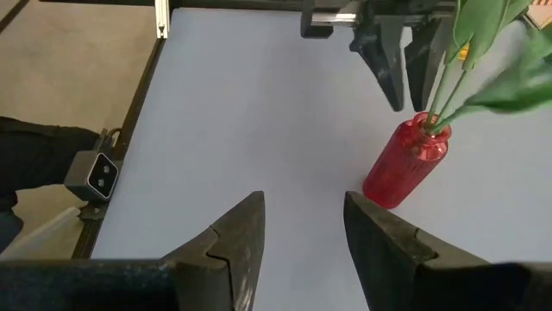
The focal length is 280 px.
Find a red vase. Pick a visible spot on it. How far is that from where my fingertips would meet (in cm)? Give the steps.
Where the fingertips would meet: at (306, 205), depth ~ 10.9 cm
Red vase: at (415, 151), depth ~ 25.5 cm
Forward = object depth - fingertip depth = 25.5 - 10.9 = 14.6 cm
Right of the fingertips ~ 11.4 cm
Down from the fingertips ~ -2.4 cm
Distance = sqrt(forward**2 + right**2 + down**2) = sqrt(14.6**2 + 11.4**2 + (-2.4)**2) = 18.7 cm
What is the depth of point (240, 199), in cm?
34.7
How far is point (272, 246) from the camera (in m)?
0.318
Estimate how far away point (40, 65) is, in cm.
169.5
